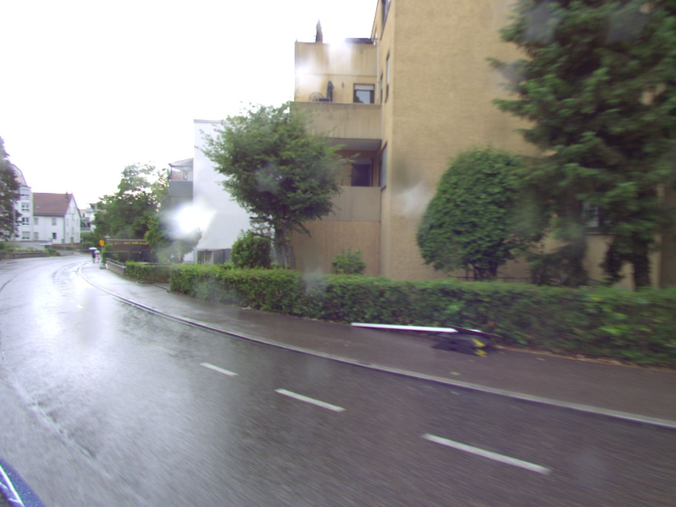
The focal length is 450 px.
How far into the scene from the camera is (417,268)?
13047mm

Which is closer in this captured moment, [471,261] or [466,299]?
[466,299]

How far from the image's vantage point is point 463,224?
961cm

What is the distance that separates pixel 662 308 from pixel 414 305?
3.77 m

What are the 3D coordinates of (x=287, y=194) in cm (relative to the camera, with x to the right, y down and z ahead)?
(-128, -147, 1153)

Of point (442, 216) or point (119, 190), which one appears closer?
point (442, 216)

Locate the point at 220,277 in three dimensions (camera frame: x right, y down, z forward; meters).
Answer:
(-3.40, 0.67, 13.20)

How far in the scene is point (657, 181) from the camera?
594 cm

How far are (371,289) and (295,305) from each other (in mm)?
2566

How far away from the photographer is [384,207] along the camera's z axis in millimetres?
14443

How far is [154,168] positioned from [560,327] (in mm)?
78420

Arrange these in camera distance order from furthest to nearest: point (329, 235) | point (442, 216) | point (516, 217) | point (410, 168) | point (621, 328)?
point (329, 235) → point (410, 168) → point (442, 216) → point (516, 217) → point (621, 328)

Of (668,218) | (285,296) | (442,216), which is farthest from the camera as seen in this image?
(285,296)

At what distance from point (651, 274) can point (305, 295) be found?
6.77 metres

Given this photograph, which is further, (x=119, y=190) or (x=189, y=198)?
(x=119, y=190)

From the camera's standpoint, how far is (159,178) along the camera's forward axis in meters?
74.5

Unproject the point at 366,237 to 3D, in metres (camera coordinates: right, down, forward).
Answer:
(1.00, -0.56, 15.48)

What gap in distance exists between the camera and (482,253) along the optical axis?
9328 millimetres

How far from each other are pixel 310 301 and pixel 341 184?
349cm

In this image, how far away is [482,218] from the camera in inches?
370

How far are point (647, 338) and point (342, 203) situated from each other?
35.8ft

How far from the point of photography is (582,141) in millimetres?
6424

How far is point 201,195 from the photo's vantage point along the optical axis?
30710mm
